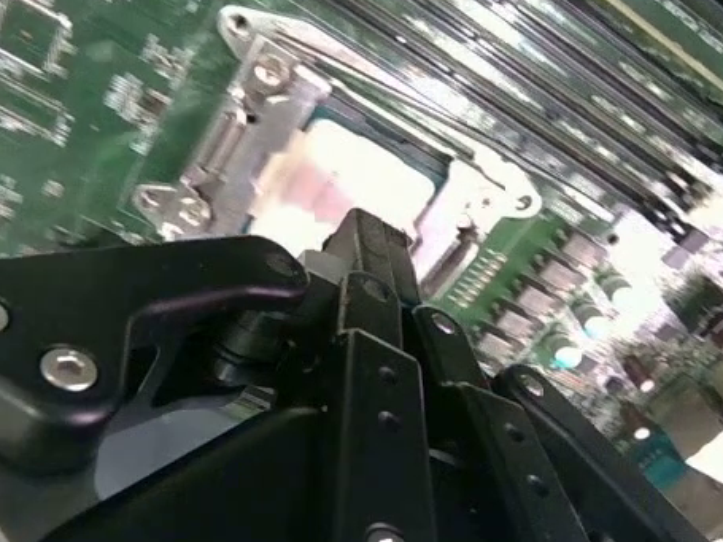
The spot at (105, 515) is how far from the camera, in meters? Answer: 0.060 meters
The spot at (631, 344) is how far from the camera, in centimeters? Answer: 22.1 centimeters
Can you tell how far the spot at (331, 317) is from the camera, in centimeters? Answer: 11.3 centimeters
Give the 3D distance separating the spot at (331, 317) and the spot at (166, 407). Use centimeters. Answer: 3.2 centimeters
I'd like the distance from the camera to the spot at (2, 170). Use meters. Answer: 0.176 meters
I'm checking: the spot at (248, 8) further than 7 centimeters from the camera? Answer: yes
